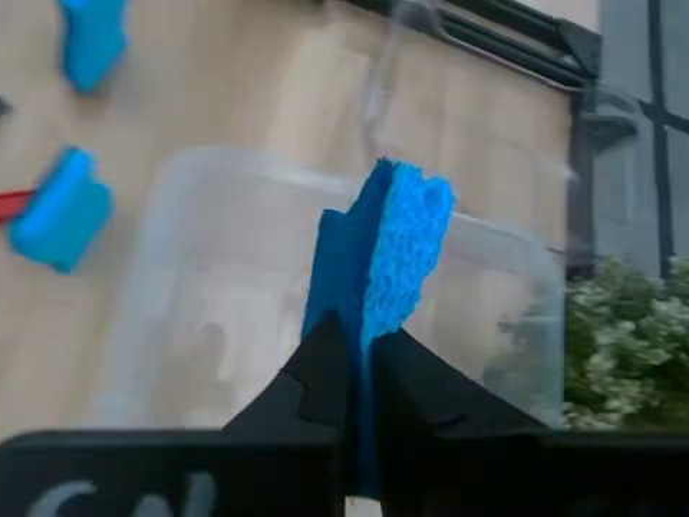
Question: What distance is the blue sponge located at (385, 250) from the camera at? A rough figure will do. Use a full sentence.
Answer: The distance between the camera and the blue sponge located at (385, 250) comes out to 9 centimetres.

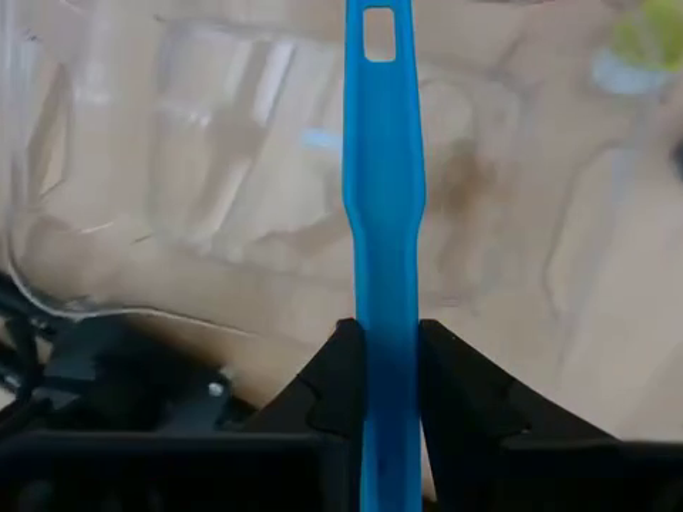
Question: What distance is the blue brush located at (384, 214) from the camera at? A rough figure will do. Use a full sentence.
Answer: The distance between the camera and the blue brush located at (384, 214) comes out to 10 centimetres.

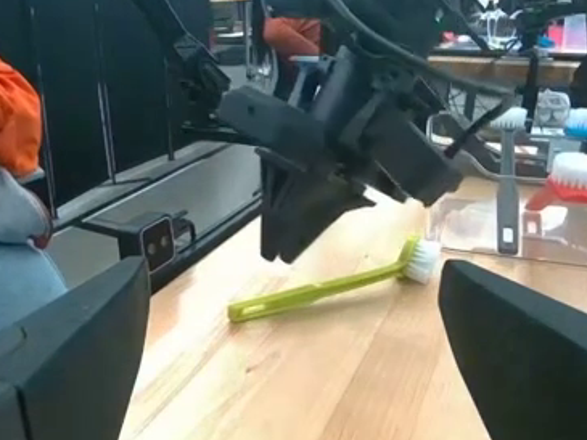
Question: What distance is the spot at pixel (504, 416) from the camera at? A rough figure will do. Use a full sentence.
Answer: The distance between the camera and the spot at pixel (504, 416) comes out to 9 centimetres.

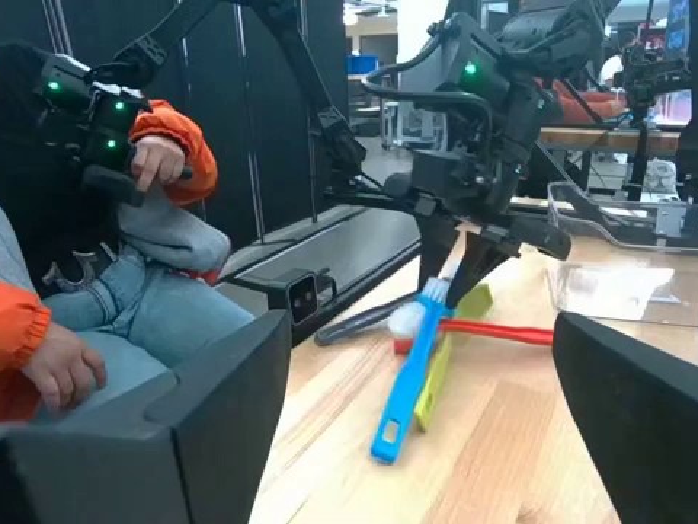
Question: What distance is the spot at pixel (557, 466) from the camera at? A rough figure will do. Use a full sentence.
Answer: The distance between the camera and the spot at pixel (557, 466) comes out to 30 centimetres.

